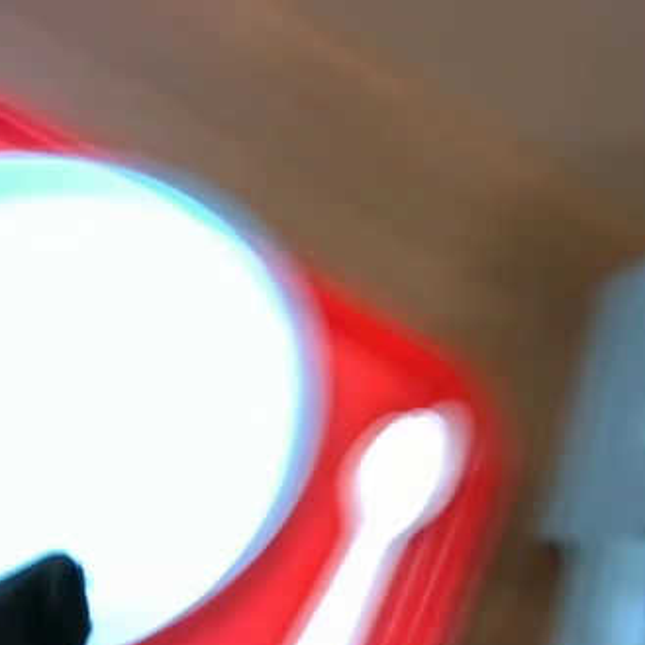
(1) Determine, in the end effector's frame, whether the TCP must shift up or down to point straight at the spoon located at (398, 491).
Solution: Go down.
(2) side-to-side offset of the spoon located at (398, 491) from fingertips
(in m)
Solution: Around 0.005 metres right.
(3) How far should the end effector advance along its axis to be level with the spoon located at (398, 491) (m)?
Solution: Something like 0.141 metres.
